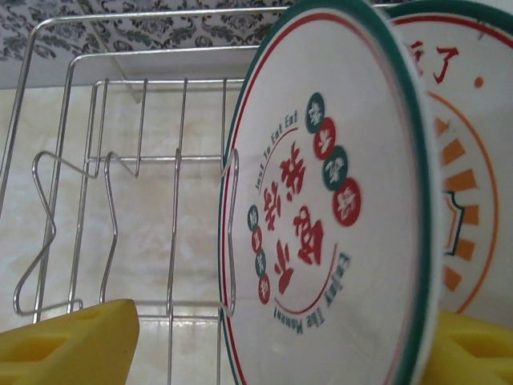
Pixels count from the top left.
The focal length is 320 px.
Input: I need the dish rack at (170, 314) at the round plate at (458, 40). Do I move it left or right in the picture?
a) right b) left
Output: a
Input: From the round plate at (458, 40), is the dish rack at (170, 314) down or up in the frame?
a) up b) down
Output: b
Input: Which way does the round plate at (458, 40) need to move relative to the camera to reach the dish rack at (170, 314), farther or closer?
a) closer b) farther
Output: b
